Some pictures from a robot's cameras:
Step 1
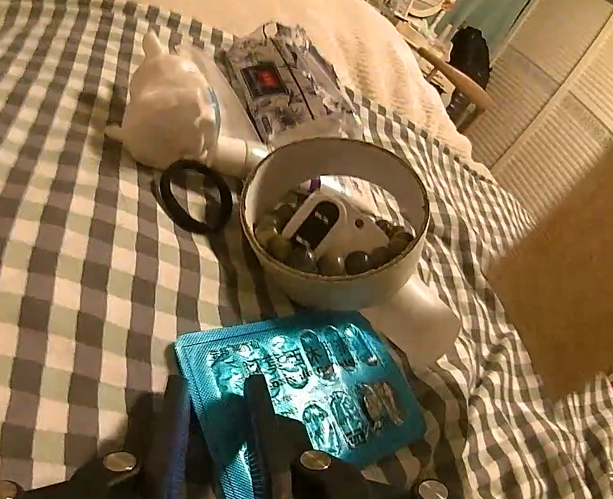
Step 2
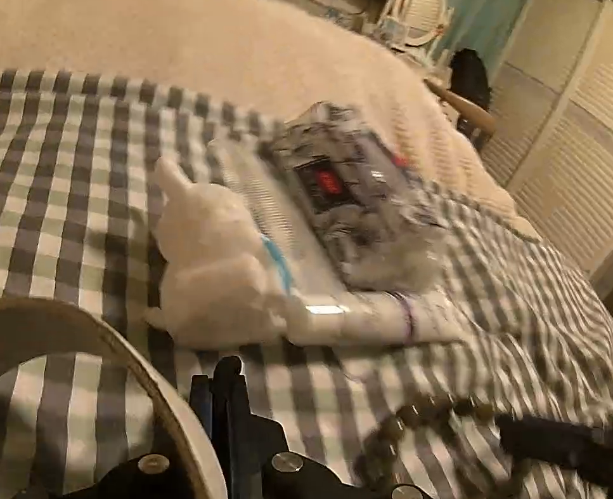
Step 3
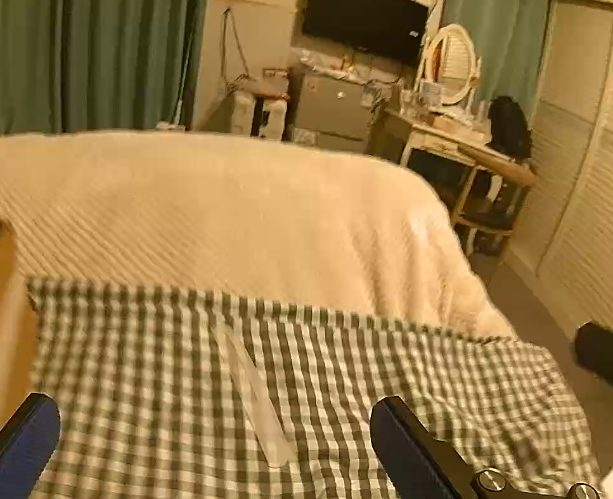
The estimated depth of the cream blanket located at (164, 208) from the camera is 46 cm.
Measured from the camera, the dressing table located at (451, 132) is 210 cm away.
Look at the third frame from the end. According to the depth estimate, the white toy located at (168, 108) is 15 cm from the camera.
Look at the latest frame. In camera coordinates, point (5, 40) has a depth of 121 cm.
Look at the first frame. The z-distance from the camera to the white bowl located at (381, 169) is 17 cm.
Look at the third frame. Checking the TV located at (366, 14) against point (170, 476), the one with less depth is point (170, 476).
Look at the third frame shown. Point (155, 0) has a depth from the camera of 177 cm.
